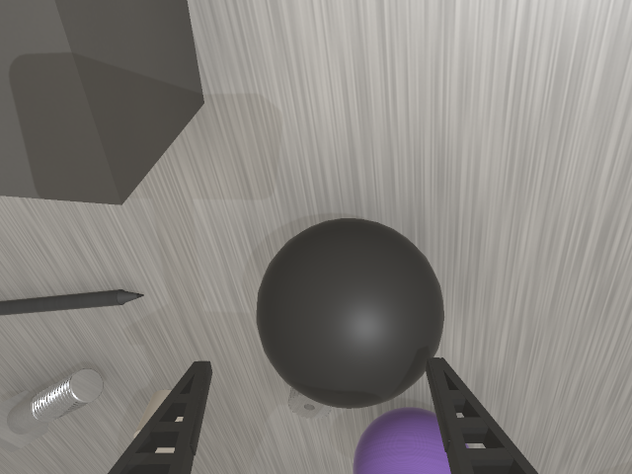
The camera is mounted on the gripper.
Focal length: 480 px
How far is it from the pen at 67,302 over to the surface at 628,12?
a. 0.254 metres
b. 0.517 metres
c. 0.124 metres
a.
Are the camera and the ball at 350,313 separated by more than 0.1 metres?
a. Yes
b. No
a.
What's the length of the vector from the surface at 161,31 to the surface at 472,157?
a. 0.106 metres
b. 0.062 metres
a.
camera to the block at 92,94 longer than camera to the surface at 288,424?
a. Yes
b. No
b.
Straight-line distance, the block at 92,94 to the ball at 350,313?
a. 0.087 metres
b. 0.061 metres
a.
